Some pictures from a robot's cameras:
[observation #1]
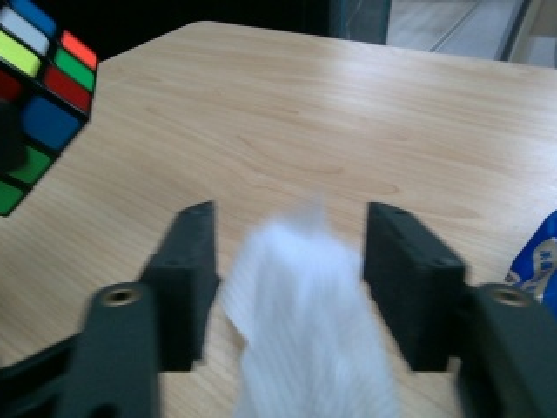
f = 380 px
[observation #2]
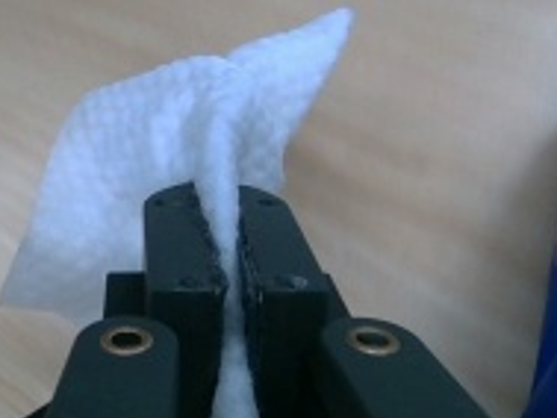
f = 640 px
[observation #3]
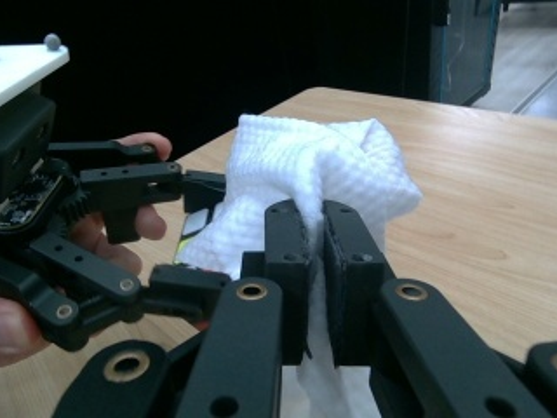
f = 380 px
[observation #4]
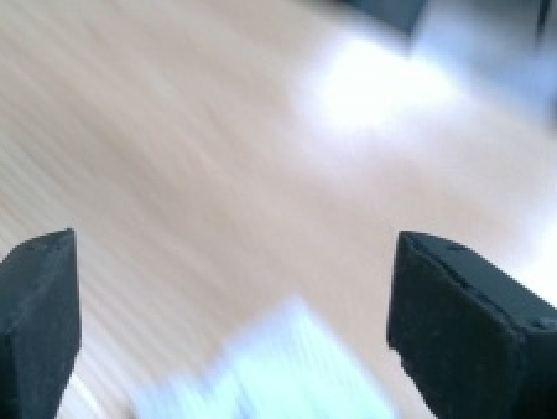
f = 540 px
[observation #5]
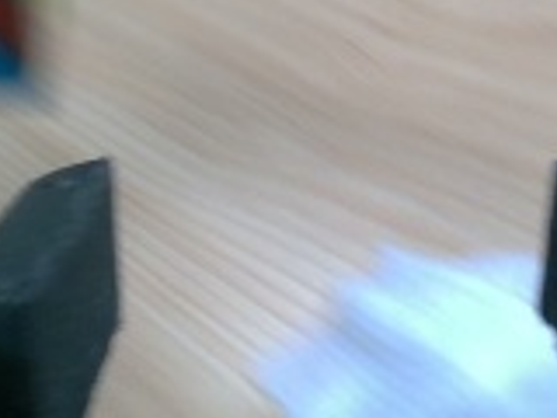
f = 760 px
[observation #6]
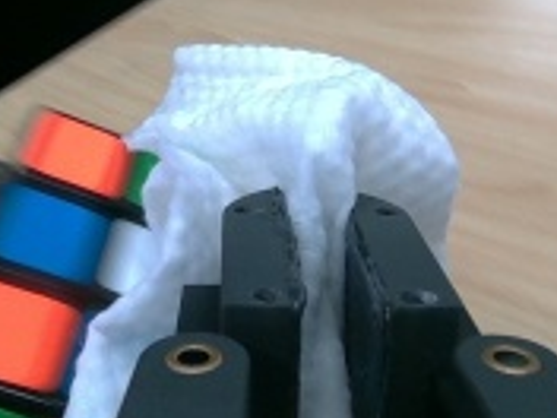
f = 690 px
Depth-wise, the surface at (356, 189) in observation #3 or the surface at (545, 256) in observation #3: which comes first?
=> the surface at (356, 189) in observation #3
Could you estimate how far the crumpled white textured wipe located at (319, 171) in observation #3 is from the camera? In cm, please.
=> 10.5 cm
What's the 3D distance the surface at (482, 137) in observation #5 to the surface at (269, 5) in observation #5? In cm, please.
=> 12.6 cm
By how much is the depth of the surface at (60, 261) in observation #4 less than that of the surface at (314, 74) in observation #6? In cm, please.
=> 5.9 cm
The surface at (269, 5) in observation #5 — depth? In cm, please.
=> 32.9 cm
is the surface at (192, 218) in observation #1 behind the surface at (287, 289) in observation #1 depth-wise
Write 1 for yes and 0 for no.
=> 0
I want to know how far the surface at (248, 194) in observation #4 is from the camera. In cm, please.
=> 27.7 cm
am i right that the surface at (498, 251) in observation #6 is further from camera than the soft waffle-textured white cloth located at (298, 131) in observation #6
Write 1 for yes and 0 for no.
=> 1
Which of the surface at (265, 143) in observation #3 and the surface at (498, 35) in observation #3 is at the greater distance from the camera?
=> the surface at (498, 35) in observation #3
